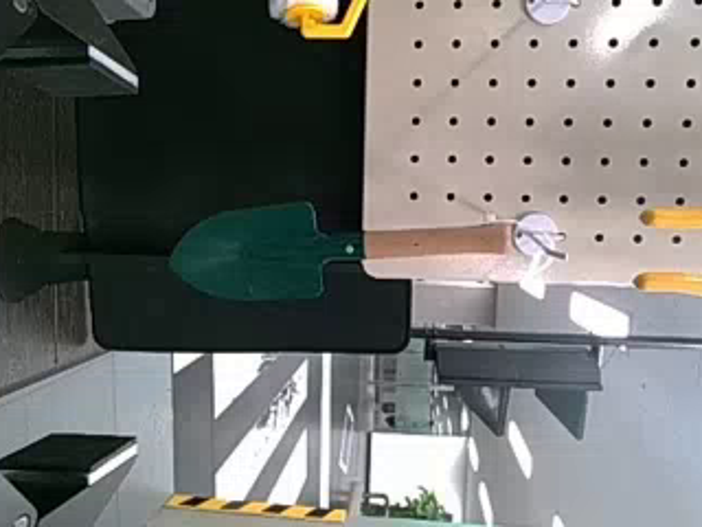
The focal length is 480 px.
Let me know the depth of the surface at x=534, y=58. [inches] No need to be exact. Roughly 14 in from the viewpoint.
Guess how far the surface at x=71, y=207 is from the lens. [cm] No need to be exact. 42 cm, roughly.
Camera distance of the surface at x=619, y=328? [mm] Looks like 2989 mm.
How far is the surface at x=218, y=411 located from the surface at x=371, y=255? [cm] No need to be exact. Close to 260 cm.
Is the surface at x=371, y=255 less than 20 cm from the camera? no
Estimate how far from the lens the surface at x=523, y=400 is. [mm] About 4787 mm from the camera.
